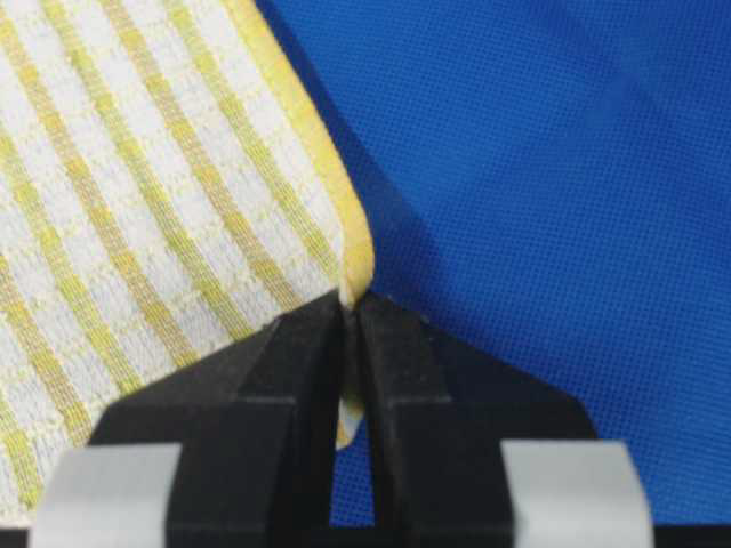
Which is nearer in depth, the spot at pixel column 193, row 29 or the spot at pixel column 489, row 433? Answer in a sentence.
Between the spot at pixel column 489, row 433 and the spot at pixel column 193, row 29, the nearer to the camera turns out to be the spot at pixel column 489, row 433.

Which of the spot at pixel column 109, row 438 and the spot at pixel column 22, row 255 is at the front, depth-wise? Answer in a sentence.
Between the spot at pixel column 109, row 438 and the spot at pixel column 22, row 255, the one that comes first in depth is the spot at pixel column 109, row 438.

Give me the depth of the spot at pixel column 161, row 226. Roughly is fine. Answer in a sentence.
The distance between the camera and the spot at pixel column 161, row 226 comes out to 18 centimetres.

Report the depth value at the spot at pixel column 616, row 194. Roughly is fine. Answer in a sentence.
The depth of the spot at pixel column 616, row 194 is 19 centimetres.

